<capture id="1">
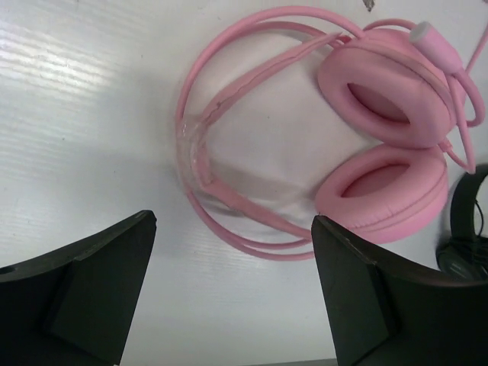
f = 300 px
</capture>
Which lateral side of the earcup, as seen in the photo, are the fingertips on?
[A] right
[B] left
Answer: [B]
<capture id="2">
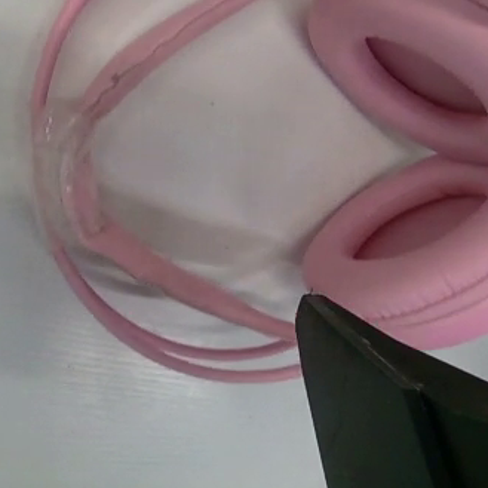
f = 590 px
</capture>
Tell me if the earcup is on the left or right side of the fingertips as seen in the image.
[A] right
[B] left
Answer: [A]
